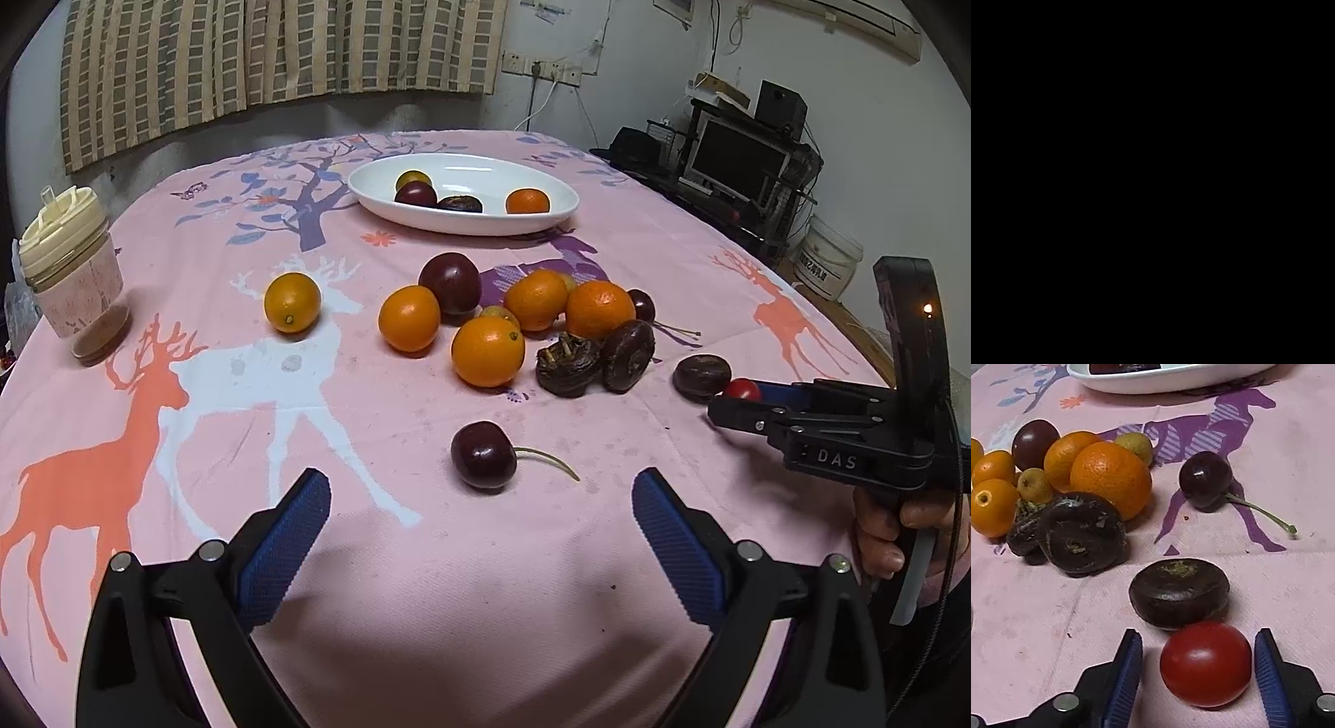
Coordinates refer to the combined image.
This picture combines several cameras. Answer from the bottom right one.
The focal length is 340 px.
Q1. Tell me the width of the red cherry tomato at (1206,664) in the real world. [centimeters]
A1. In reality, the red cherry tomato at (1206,664) is 3.0 centimeters wide.

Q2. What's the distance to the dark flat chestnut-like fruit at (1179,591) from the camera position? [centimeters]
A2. The range from the camera to the dark flat chestnut-like fruit at (1179,591) is 12.0 centimeters.

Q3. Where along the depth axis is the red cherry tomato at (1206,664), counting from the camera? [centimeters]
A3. The distance between the lens and the red cherry tomato at (1206,664) is 10.2 centimeters.

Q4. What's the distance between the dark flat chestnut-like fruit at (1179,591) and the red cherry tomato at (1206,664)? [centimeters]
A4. Taking depth into account, the dark flat chestnut-like fruit at (1179,591) and the red cherry tomato at (1206,664) are 2.9 centimeters apart.

